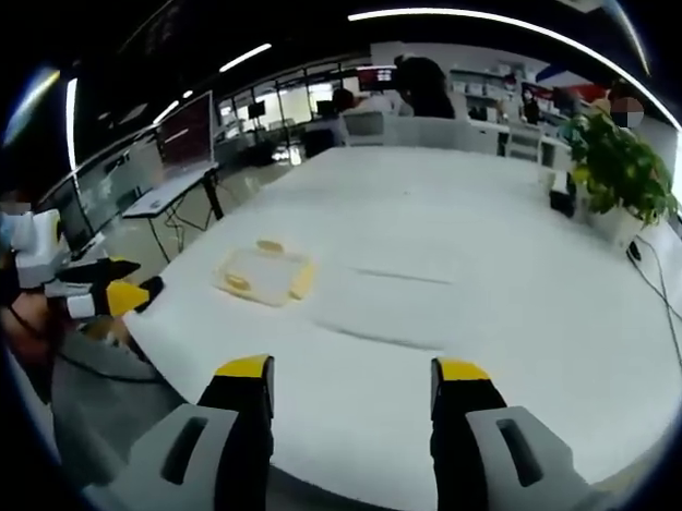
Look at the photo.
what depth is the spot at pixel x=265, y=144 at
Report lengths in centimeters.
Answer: 463.2 cm
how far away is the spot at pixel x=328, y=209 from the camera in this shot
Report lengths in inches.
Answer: 21.0 in
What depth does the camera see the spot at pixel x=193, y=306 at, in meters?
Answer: 0.337 m
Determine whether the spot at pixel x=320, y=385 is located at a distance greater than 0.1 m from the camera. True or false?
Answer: true
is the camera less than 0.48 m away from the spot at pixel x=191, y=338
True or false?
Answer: true
